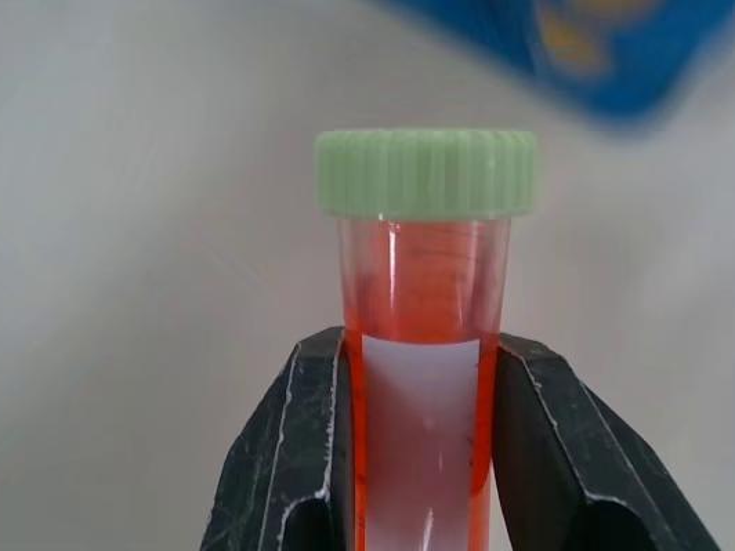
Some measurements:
Depth to the spot at (416, 471), please.
8.4 cm or so.
Please estimate how far the spot at (502, 187) lies from the spot at (431, 198).
They're about 2.0 cm apart.
What depth would a depth sensor at the camera report for the spot at (358, 397)?
It's 8.6 cm away.
